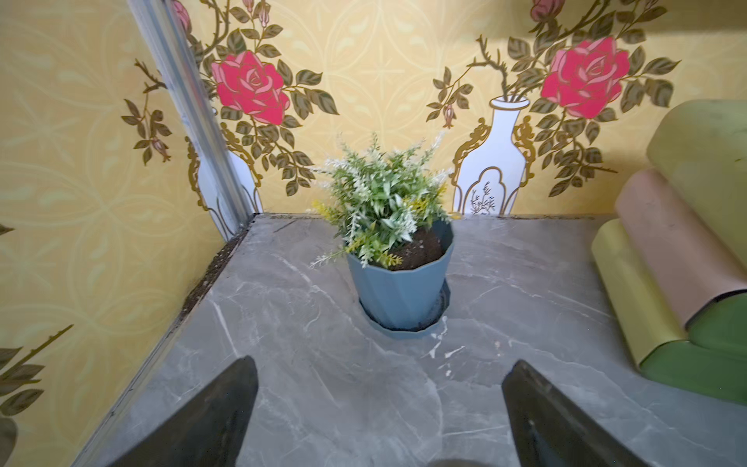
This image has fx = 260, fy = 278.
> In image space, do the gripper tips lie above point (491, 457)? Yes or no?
Yes.
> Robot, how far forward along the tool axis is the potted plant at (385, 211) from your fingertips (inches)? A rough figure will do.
7 inches more.
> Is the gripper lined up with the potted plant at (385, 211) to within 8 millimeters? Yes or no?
no
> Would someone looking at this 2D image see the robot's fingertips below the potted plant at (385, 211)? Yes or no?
Yes.
